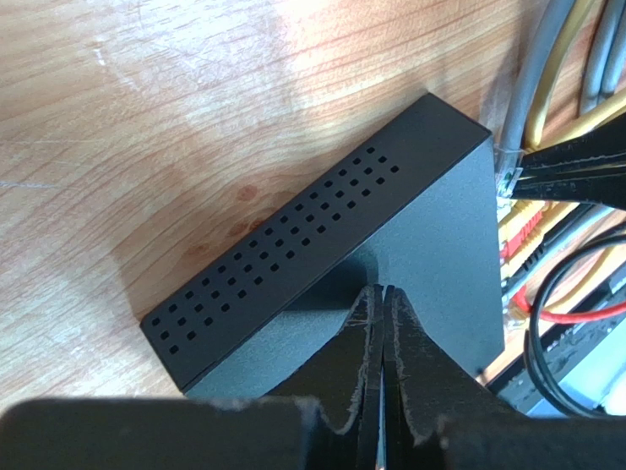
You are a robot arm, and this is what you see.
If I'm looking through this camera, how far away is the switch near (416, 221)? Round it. 14 centimeters.
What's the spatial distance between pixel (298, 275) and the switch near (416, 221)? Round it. 3 centimeters.
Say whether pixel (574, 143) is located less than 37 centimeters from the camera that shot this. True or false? True.
